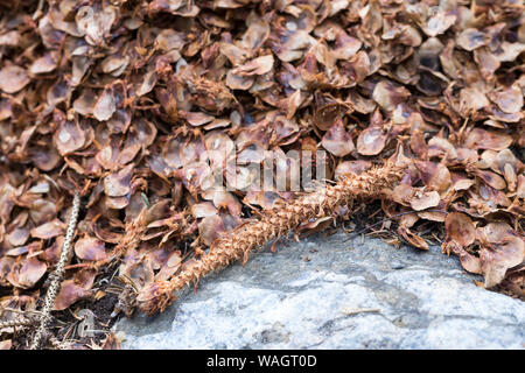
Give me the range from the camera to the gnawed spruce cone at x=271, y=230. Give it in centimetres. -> 31.9cm.
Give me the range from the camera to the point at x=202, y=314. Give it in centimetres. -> 30.5cm.
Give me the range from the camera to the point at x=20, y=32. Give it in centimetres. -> 40.6cm.
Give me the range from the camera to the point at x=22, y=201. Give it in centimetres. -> 37.1cm.
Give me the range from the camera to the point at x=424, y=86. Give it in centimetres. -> 37.1cm.
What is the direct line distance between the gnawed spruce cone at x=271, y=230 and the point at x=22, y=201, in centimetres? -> 12.4cm.
